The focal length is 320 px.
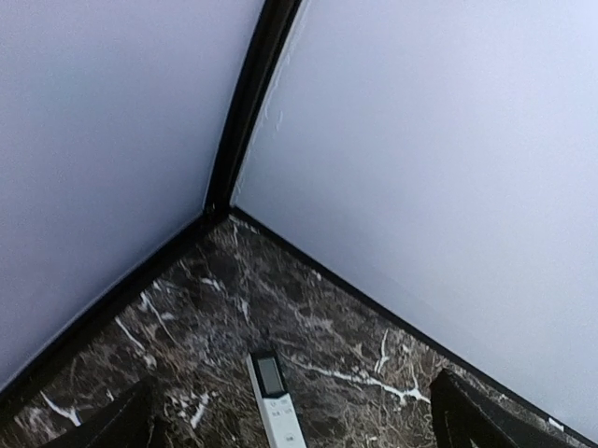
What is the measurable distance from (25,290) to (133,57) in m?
0.22

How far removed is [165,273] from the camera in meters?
0.36

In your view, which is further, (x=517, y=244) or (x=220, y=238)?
(x=220, y=238)

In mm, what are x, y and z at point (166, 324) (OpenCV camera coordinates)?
(-136, 108, 322)

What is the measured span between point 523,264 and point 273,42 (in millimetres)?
402

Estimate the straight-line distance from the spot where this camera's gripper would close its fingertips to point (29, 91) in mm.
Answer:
214

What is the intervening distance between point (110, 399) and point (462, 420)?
304 mm

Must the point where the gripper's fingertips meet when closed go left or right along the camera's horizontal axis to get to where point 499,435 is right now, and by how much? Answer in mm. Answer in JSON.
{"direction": "right", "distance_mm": 46}

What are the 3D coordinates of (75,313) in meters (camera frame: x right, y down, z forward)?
(-0.247, 0.101, 0.301)

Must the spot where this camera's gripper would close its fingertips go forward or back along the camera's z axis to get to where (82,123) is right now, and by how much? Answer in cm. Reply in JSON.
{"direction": "forward", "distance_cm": 10.2}

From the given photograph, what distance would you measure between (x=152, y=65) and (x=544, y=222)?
16.96 inches

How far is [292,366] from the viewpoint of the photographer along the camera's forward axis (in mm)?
342

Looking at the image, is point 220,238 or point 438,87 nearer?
point 438,87

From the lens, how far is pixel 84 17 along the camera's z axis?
14.0 cm

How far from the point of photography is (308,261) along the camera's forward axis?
47.0 centimetres

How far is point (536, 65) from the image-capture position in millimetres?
221

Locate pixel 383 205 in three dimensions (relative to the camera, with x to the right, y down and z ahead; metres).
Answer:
(0.114, -0.024, 0.385)

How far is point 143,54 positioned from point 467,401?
0.28 metres

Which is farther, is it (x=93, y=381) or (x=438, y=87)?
(x=438, y=87)

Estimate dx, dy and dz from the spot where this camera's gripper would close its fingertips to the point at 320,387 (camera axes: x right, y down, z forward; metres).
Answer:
(0.032, 0.132, 0.242)

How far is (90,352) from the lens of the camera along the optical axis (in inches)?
10.48

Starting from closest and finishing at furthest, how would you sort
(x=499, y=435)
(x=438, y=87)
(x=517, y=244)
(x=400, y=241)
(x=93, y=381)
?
(x=499, y=435)
(x=93, y=381)
(x=438, y=87)
(x=517, y=244)
(x=400, y=241)

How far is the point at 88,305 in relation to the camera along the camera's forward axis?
32.1cm

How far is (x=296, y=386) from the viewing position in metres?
0.33

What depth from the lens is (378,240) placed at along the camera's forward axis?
41.3cm

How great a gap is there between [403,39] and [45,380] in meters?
0.50

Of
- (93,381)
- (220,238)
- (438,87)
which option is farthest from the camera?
(220,238)
